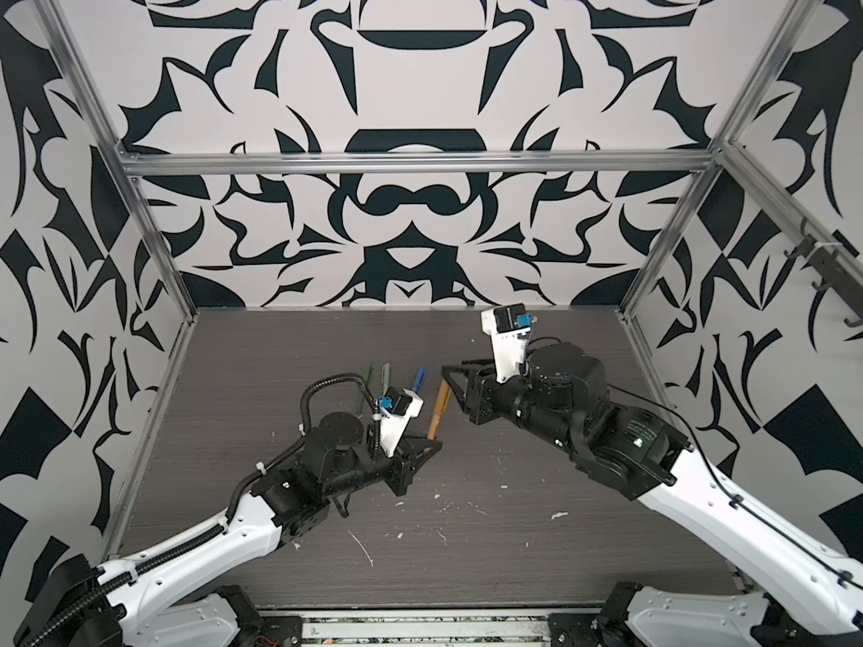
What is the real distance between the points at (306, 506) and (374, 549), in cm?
34.3
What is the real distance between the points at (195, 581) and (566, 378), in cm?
43.0
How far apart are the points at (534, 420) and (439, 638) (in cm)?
46.1
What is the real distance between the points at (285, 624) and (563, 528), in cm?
52.1
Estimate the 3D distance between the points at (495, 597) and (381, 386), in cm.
49.3
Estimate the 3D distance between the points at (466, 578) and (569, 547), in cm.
20.1
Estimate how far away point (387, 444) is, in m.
0.655
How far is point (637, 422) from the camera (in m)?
0.473
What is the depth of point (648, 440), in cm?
46.0
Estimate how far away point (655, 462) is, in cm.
44.7
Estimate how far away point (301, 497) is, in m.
0.569
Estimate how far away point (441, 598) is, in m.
0.796
